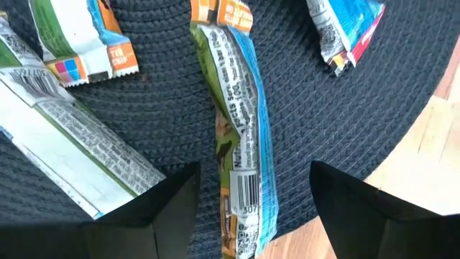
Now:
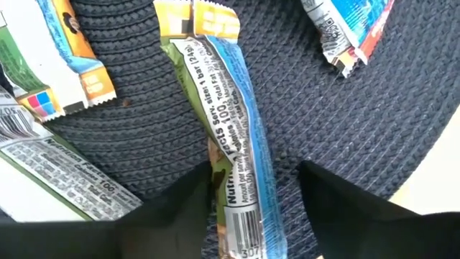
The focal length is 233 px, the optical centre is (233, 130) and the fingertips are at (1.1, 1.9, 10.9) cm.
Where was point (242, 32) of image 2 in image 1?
[254, 27]
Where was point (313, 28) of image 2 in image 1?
[315, 31]
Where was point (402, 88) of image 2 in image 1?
[381, 91]
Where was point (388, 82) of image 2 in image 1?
[370, 84]
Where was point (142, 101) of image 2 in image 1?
[160, 77]
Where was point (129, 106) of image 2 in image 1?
[147, 81]
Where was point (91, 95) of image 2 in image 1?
[116, 67]
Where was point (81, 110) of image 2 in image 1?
[104, 80]
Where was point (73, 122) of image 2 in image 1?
[94, 91]
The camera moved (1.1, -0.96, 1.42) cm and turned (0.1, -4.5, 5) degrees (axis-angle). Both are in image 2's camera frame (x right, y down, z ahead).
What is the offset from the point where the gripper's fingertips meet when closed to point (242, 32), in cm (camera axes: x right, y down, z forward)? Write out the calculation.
Same point in image 1: (254, 27)
Lens distortion: small
Without the rotation = (254, 27) rotated by (-0.1, 4.5, -5) degrees = (263, 24)
Shift in x = 263 - 242 = 21 px
Pixels from centre = 263 - 233 = 30 px
Depth = (focal length * move right - pixels from centre * move ahead) / shift = (233 * 1.1 - 30 * 1.42) / 21 = (256.3 - 42.6) / 21 = 213.7 / 21 = 10.2 cm
Right of the camera = (x - centre x) * depth / focal length = (242 - 233) * 10.2 / 233 = 0.4 cm
Down from the camera = (y - centre y) * depth / focal length = (32 - 130) * 10.2 / 233 = -4.3 cm
From the fingertips = (right, down, depth) - fingertips = (0.4, -4.3, 10.2) - (1.1, 1.9, 10.9) = (-0.7, -6.2, -0.7) cm
Between the fingers? no
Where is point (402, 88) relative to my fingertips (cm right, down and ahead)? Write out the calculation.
Same point in image 1: (381, 91)
Lens distortion: small
Without the rotation = (381, 91) rotated by (-0.1, 4.5, -5) degrees = (404, 75)
Shift in y = 75 - 88 = -13 px
Pixels from centre = 75 - 130 = -55 px
Depth = (focal length * move down - pixels from centre * move ahead) / shift = (233 * (-0.96) - (-55) * 1.42) / (-13) = (-223.68 - (-78.1)) / (-13) = -145.58 / (-13) = 11.2 cm
Right of the camera = (x - centre x) * depth / focal length = (402 - 233) * 11.2 / 233 = 8.1 cm
Down from the camera = (y - centre y) * depth / focal length = (88 - 130) * 11.2 / 233 = -2.0 cm
From the fingertips = (right, down, depth) - fingertips = (8.1, -2.0, 11.2) - (1.1, 1.9, 10.9) = (7.0, -3.9, 0.3) cm
Between the fingers? no
